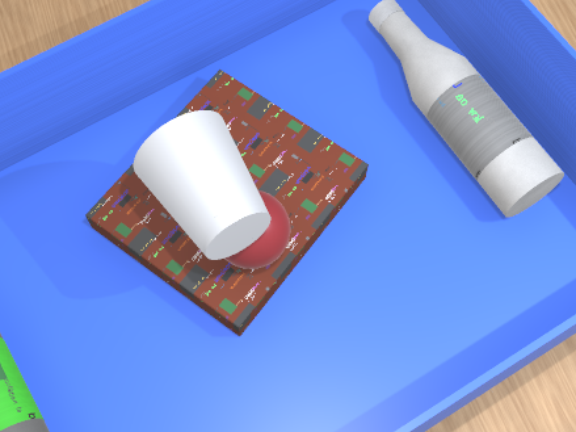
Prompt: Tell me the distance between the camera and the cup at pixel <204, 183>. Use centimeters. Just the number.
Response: 56.1

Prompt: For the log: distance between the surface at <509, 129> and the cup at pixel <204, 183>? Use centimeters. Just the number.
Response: 28.2

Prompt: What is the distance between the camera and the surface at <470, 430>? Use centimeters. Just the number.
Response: 64.4

